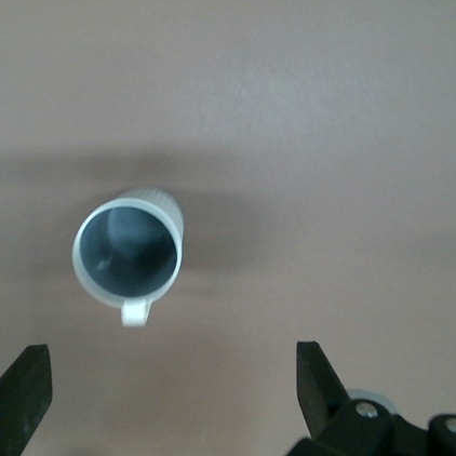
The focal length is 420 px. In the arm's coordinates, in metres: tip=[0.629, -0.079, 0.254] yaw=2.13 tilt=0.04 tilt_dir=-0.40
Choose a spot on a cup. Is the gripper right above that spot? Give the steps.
Cup: at (129, 249)
Where the gripper would land: (196, 224)
Gap right in the image ≈ -0.065 m
Gap up in the image ≈ -0.022 m
Image right, in the arm's axes = (cos(yaw), sin(yaw)) = (cos(2.13), sin(2.13)) = (-0.531, 0.848)
Image up, in the arm's axes = (-sin(yaw), cos(yaw)) = (-0.848, -0.531)
Move = gap right * image right + gap up * image up = -0.065 * (-0.531, 0.848) + (-0.022) * (-0.848, -0.531) = (0.053, -0.043) m
Target = tip + move = (0.629, -0.079) + (0.053, -0.043) = (0.682, -0.122) m
Distance to move = sqrt(0.053^2 + (-0.043)^2) = 0.068 m
Lined up (within 0.02 m)? 0.068 >= 0.02, so no
